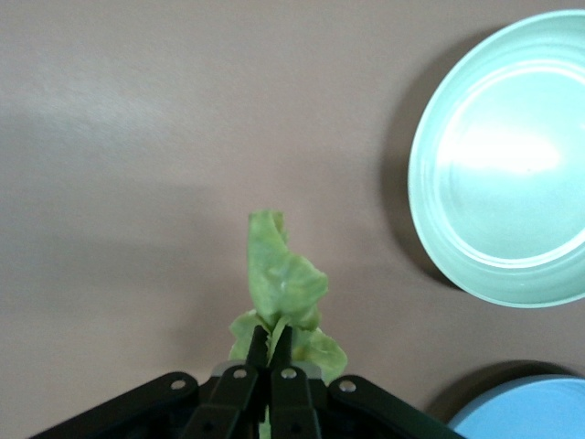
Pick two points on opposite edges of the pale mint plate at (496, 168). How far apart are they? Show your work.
Physical size ≈ 18.1 cm
Edge pixels: (496, 33), (496, 303)
Size in the image = 303 - 33 = 270 px
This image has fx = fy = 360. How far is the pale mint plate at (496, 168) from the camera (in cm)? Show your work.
Distance from the camera = focal length · physical size / size in the image = 360 · 18.1 / 270 = 24.1 cm
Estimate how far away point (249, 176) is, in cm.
25.7
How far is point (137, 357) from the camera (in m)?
0.282
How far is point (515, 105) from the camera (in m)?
0.245
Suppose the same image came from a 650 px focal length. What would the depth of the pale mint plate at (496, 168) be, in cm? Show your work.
Distance from the camera = focal length · physical size / size in the image = 650 · 18.1 / 270 = 43.6 cm
